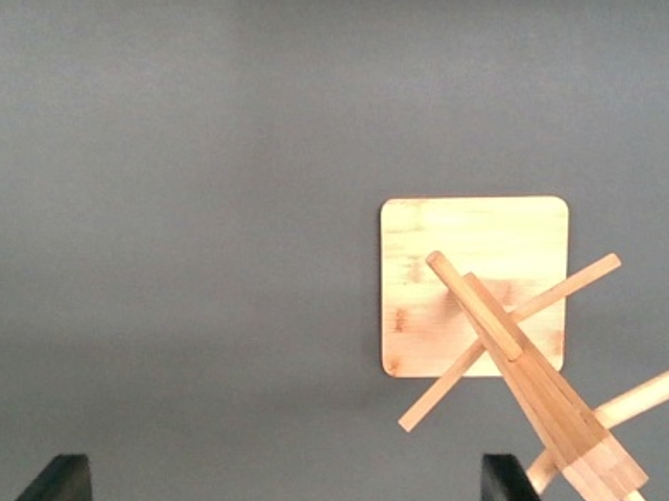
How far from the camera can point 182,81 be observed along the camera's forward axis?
0.577m

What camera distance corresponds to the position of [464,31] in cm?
56.5

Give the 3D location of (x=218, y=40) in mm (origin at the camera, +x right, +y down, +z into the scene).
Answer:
(-101, -182, 571)

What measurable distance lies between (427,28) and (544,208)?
0.605ft

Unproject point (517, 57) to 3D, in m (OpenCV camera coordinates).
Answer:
(0.155, -0.165, 0.567)

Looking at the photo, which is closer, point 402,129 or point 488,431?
point 402,129

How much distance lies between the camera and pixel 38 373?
2.033ft

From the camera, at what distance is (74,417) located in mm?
625

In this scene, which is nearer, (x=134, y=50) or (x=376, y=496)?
(x=134, y=50)

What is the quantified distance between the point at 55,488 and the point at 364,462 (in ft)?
1.714

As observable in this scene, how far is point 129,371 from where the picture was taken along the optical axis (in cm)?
61.7

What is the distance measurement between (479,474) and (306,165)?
1.078 ft

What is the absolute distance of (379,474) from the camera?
2.056ft

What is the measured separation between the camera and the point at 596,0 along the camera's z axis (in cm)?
55.9

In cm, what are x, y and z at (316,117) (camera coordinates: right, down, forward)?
(-1.6, -11.6, 57.9)

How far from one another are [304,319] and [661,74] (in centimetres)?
37.4

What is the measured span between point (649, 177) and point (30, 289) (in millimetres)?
566

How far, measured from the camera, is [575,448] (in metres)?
0.268

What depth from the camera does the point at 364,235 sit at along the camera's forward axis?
0.593 meters

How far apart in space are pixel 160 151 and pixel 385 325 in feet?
0.830
